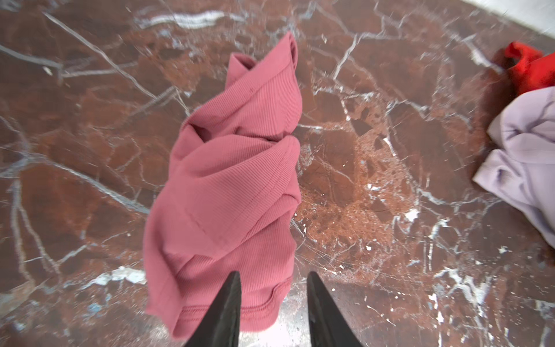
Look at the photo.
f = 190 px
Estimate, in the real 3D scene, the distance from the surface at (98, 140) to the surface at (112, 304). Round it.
15 centimeters.
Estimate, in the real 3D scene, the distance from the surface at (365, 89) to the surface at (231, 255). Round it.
27 centimeters.
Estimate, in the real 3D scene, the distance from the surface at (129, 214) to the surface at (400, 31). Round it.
44 centimeters.
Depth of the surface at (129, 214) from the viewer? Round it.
20 centimeters.
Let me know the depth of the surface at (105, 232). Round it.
19 centimeters.
